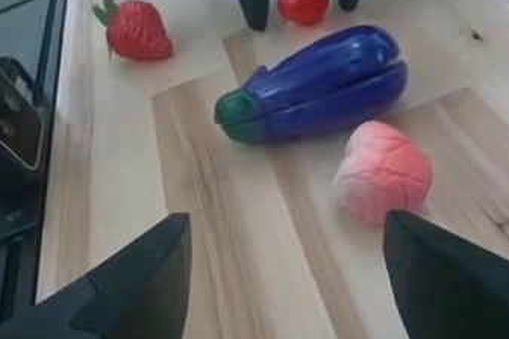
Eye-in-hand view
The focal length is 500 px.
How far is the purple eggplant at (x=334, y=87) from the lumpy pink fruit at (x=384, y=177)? About 5 centimetres
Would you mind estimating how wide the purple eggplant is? About 3 centimetres
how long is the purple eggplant About 7 centimetres
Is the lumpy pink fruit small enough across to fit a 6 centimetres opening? Yes
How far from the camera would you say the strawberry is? About 26 centimetres
